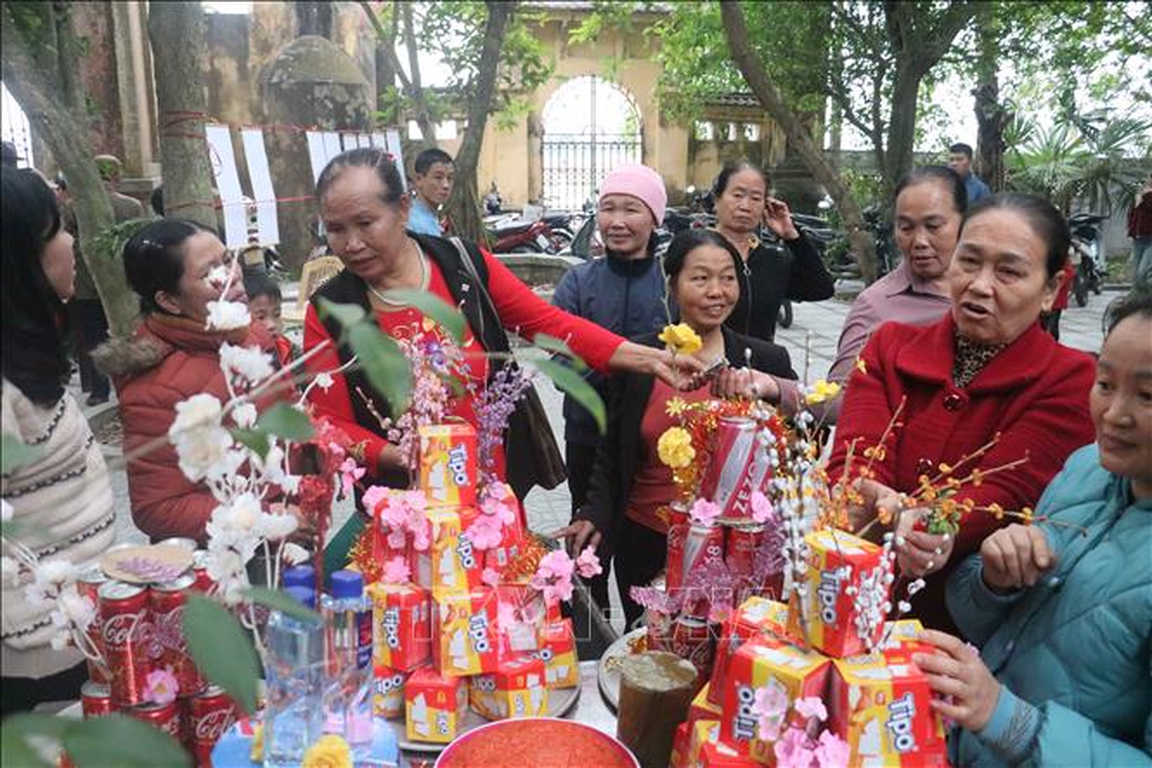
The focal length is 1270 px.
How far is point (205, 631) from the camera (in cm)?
125.2
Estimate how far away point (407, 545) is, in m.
1.738
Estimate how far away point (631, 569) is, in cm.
229.8
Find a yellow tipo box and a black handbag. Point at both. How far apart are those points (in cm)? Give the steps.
Yellow tipo box: at (834, 593), depth ~ 146.8 cm
Black handbag: at (522, 418), depth ~ 233.1 cm
Difference across the image ~ 43.5 cm
Depth difference = 233.1 - 146.8 = 86.3 cm
Total distance = sqrt(difference across the image**2 + depth difference**2) = sqrt(43.5**2 + 86.3**2) = 96.6 cm
